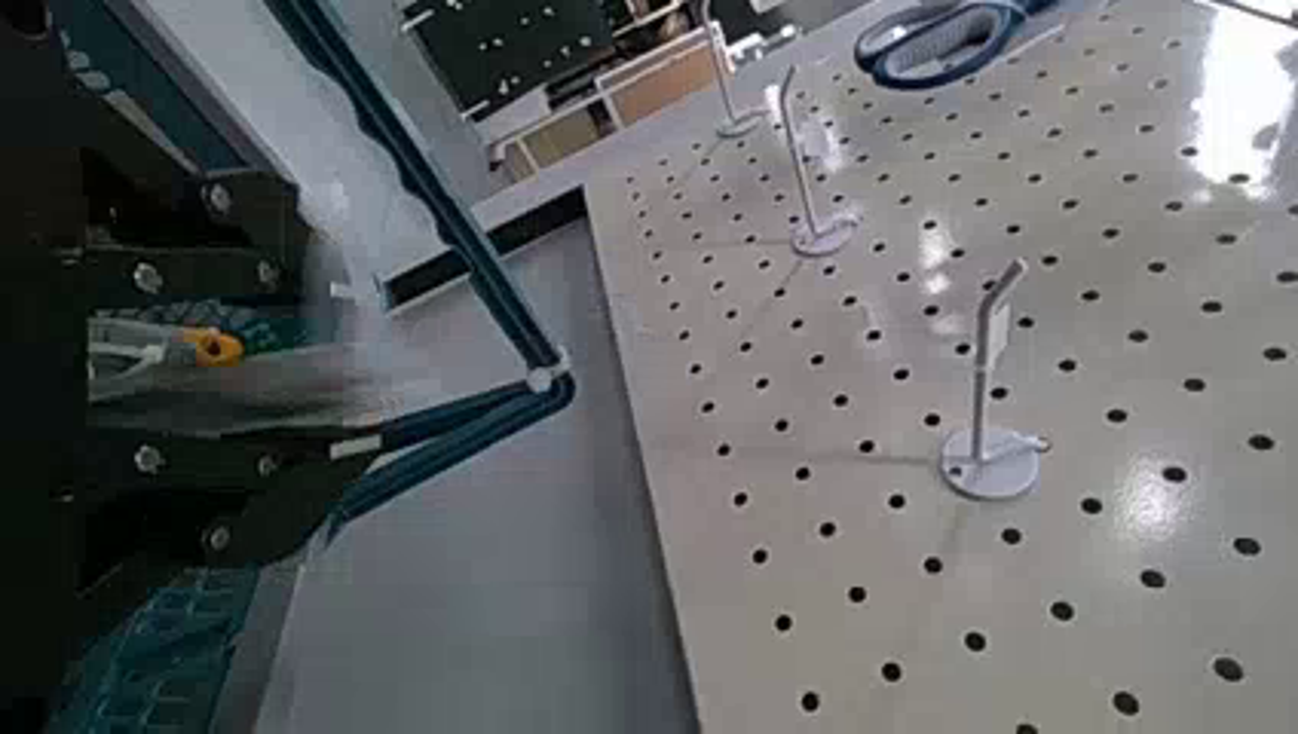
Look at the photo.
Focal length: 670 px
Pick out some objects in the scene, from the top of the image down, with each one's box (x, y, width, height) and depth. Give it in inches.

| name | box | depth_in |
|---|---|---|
| white hook stand | [781, 64, 79, 193] | 15.1 |
| white hook stand | [940, 260, 110, 239] | 10.0 |

